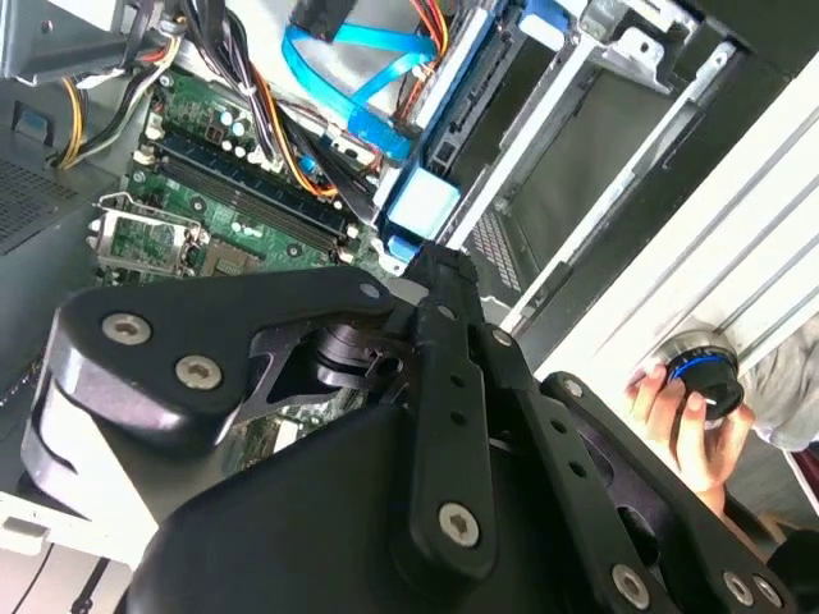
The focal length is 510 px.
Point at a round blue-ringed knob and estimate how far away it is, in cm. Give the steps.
Location: (707, 371)
Edge pixels: (677, 336), (734, 409)
Apparent span = √((734 − 677)² + (409 − 336)²) = 93 px
True span ≈ 7.3 cm
Distance = focal length × true span ÷ apparent span = 510 × 7.3 ÷ 93 = 40.0 cm
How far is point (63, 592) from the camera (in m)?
1.256
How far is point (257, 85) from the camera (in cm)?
27.3
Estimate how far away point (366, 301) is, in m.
0.108
